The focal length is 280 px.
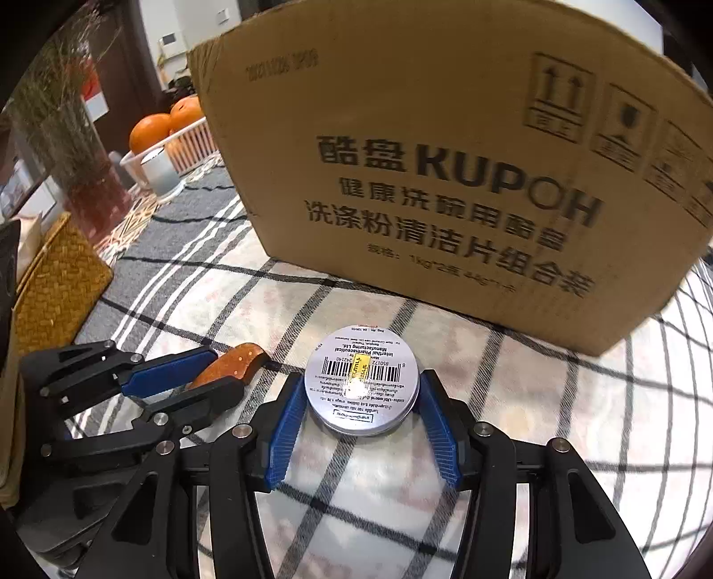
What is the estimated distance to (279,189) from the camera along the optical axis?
4.77 inches

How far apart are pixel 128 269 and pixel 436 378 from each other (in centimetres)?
30.5

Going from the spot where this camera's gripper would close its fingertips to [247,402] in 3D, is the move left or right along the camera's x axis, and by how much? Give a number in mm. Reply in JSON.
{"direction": "left", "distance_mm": 61}

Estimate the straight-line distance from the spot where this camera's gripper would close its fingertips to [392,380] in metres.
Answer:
0.026

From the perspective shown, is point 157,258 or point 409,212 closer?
point 409,212

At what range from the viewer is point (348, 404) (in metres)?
0.104

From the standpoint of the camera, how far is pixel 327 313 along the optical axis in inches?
6.16

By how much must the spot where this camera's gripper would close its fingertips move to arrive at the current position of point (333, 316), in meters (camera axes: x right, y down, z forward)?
(-0.017, -0.031, 0.025)

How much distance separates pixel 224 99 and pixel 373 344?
0.128 m

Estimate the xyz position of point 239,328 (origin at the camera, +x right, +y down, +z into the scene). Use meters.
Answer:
(-0.074, 0.013, 0.156)

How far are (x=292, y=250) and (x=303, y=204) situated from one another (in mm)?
46

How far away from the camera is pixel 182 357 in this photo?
12.3 cm

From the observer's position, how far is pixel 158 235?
23.7 centimetres

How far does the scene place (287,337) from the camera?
0.491ft

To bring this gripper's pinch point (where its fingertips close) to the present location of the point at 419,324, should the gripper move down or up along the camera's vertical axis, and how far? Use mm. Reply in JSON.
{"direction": "up", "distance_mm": 27}

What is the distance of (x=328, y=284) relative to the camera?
16.8 cm

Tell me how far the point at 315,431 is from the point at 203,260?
0.544 feet

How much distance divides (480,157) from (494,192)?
14 millimetres

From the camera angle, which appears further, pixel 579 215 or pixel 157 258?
pixel 157 258

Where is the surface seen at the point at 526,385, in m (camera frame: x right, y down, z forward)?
(0.085, 0.040, 0.118)

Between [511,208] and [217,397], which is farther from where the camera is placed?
[217,397]

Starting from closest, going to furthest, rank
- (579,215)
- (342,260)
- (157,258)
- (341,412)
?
(579,215), (341,412), (342,260), (157,258)

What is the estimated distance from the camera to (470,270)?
11.4 cm

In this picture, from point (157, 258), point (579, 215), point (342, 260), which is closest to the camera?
point (579, 215)

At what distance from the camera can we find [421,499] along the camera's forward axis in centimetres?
9.6

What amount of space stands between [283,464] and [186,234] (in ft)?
0.792

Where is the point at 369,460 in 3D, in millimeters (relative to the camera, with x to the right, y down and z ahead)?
(4, 69, 109)
